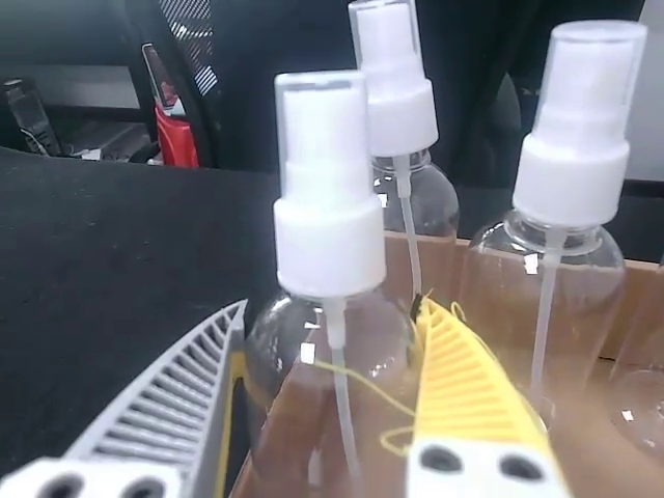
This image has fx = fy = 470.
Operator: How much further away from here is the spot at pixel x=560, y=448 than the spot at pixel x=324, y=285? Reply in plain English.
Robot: Along the depth axis, the spot at pixel x=560, y=448 lies beyond the spot at pixel x=324, y=285 by 8.3 centimetres.
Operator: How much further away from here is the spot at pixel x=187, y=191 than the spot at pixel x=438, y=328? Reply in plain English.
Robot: Along the depth axis, the spot at pixel x=187, y=191 lies beyond the spot at pixel x=438, y=328 by 23.3 centimetres.
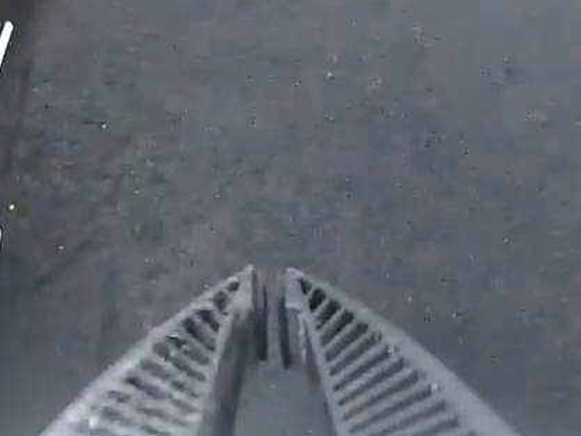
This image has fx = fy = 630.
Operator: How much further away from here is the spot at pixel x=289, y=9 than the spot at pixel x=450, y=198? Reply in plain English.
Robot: Along the depth axis, the spot at pixel x=289, y=9 lies beyond the spot at pixel x=450, y=198 by 5.0 centimetres.
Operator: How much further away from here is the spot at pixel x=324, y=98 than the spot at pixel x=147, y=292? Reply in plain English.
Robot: Along the depth axis, the spot at pixel x=324, y=98 lies beyond the spot at pixel x=147, y=292 by 4.0 centimetres.
